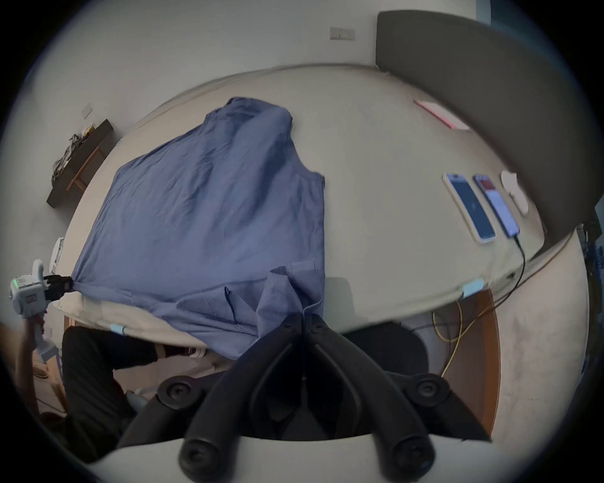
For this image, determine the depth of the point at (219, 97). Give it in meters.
0.578 m
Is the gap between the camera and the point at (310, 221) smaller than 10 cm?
No
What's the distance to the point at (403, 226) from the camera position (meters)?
0.223 m
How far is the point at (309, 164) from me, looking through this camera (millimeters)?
288 mm
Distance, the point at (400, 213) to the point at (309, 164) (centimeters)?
16.9 cm
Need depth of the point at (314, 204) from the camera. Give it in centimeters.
24.9 cm
